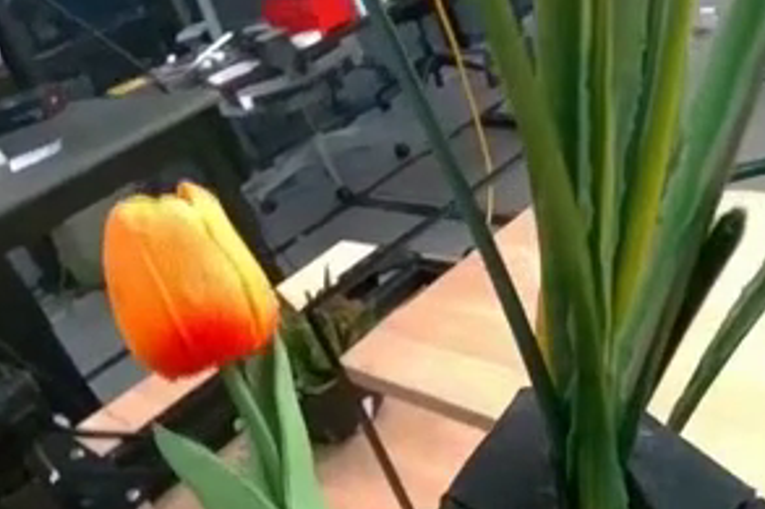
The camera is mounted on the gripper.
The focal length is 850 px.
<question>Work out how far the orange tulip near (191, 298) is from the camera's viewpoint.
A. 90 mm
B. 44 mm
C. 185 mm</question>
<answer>C</answer>
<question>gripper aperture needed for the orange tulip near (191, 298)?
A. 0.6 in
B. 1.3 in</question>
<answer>B</answer>
